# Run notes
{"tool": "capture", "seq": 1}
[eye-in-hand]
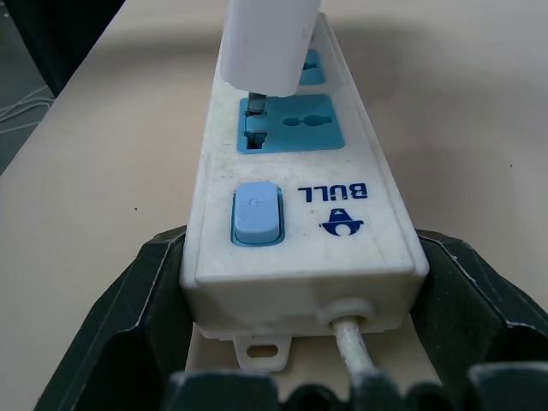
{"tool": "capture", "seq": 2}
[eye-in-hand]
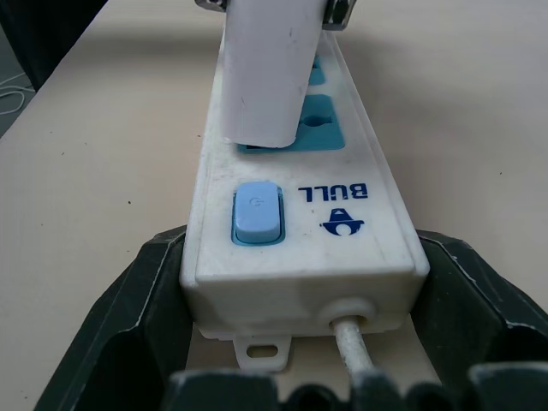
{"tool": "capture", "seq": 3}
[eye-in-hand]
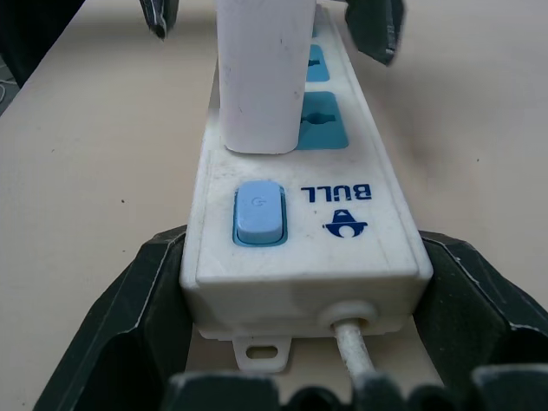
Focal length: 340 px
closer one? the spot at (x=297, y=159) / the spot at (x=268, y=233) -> spot at (x=268, y=233)
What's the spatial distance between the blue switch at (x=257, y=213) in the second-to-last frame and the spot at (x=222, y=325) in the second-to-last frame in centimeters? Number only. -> 3
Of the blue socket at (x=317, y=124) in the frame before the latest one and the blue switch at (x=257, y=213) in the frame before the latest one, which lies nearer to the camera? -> blue switch
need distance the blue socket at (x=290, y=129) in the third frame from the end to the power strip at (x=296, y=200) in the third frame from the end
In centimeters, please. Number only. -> 3
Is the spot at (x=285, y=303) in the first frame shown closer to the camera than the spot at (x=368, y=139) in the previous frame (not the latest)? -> Yes.
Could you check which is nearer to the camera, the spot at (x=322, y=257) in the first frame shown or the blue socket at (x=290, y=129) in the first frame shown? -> spot at (x=322, y=257) in the first frame shown
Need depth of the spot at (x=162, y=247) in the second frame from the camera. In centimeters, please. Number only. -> 8
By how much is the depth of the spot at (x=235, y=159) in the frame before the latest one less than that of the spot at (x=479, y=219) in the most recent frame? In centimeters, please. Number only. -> 4
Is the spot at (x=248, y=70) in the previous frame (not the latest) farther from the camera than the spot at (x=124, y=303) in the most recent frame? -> Yes.
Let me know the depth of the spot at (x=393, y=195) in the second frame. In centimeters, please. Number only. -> 9
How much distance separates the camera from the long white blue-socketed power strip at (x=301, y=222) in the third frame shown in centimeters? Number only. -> 8
